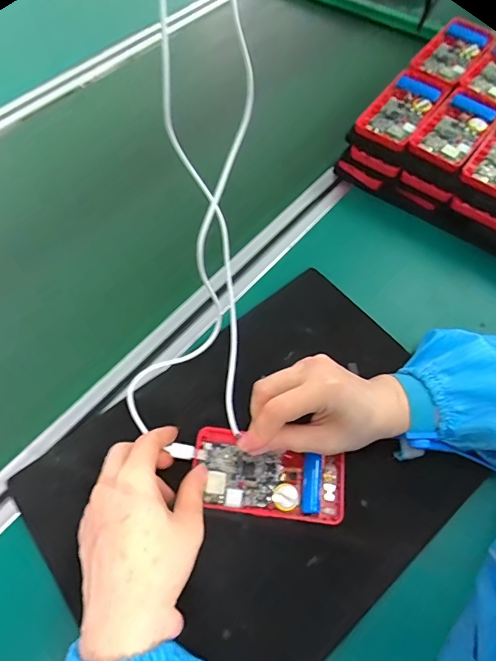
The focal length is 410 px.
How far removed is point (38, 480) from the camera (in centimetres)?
34.3

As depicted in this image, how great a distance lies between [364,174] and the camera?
491 mm

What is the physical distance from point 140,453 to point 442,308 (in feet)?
1.30

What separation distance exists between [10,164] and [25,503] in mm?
446

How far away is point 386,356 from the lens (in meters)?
0.41

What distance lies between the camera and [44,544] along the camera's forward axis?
327 mm

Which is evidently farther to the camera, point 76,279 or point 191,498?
point 76,279

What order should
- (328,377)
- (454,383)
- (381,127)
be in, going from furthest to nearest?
(381,127), (454,383), (328,377)

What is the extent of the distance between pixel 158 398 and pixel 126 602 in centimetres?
17.0

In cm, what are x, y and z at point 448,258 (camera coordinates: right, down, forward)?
(22.9, -8.2, 47.1)

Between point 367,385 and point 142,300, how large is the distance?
13.85 inches

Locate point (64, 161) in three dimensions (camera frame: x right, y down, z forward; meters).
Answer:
(-0.243, -0.223, 0.545)

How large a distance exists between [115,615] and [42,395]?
1.324 feet

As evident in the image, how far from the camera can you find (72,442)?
1.196ft

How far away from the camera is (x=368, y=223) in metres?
0.51

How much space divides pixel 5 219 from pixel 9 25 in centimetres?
79.9

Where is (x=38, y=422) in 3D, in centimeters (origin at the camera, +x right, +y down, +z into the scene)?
(-28.3, 12.5, 55.7)

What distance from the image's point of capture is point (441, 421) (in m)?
0.32

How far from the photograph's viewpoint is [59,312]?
0.57m

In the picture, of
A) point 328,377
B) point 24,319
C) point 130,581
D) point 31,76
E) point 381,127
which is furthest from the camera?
point 31,76

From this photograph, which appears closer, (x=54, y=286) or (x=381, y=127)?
(x=381, y=127)

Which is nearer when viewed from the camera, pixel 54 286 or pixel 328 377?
pixel 328 377

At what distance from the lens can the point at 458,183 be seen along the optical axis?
44.2cm
